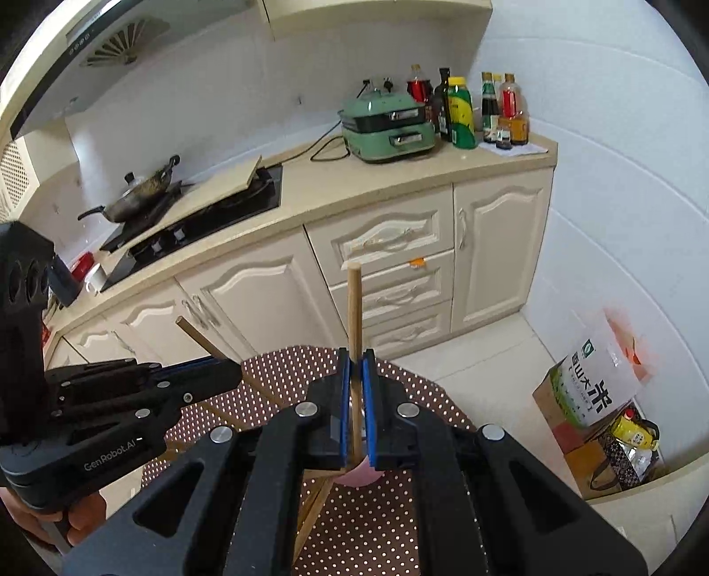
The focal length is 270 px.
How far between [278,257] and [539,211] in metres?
0.86

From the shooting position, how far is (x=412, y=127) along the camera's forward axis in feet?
2.08

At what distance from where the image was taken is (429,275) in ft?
2.78

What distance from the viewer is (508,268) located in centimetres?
90.8

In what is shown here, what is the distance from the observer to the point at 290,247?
0.68 m

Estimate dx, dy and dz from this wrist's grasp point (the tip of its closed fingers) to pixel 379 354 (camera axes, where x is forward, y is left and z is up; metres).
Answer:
(0.956, -0.104, -0.230)

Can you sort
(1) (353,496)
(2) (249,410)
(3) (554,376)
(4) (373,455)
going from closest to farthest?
(4) (373,455)
(1) (353,496)
(2) (249,410)
(3) (554,376)

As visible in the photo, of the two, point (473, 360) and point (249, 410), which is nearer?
point (249, 410)

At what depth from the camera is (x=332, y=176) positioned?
29.16 inches

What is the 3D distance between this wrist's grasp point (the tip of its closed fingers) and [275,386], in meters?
0.32

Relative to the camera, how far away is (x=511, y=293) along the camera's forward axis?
3.351 ft

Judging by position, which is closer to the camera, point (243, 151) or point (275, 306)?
point (275, 306)

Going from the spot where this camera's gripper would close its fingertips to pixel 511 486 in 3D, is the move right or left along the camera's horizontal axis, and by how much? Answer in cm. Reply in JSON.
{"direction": "right", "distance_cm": 3.6}

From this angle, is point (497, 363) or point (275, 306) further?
point (497, 363)

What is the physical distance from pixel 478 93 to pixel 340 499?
111.2 cm

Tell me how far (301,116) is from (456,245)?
776 millimetres

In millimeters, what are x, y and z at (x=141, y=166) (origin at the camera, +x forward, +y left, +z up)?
(860, 954, 549)

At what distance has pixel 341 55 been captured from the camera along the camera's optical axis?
0.77 metres

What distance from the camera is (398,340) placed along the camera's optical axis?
1049mm

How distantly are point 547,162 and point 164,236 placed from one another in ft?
3.99

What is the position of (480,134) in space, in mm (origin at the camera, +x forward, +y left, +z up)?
(744, -430, 521)

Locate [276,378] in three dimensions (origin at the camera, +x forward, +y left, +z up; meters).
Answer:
(0.407, 0.121, -0.142)

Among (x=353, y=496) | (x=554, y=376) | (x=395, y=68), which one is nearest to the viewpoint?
(x=353, y=496)

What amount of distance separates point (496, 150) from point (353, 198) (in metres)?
0.49

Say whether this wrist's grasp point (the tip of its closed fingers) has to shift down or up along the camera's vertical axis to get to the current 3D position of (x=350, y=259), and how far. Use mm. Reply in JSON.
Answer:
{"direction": "up", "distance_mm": 116}

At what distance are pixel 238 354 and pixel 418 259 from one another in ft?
2.29

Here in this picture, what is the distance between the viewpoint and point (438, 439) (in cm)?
6.5
